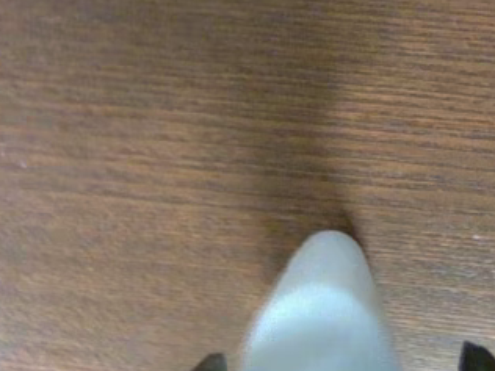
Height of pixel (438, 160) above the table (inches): 0.0
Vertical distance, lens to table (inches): 7.0
